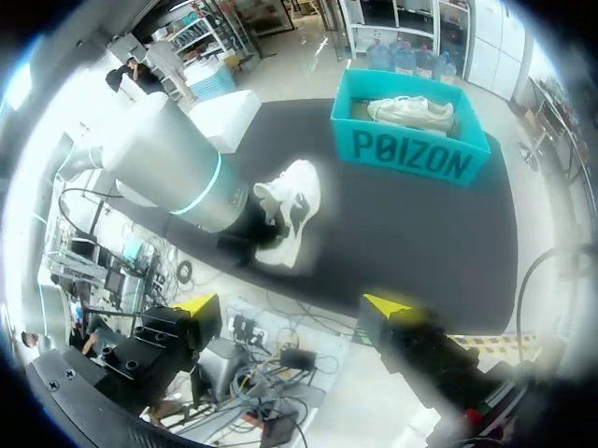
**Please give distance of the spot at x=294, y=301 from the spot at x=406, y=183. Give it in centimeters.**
88.6

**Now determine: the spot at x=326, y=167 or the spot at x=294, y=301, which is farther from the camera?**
spot at x=294, y=301

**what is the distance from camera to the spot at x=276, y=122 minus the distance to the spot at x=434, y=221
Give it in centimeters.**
27.4

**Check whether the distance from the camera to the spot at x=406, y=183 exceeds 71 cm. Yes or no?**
No.

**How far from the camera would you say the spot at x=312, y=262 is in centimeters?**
46.3

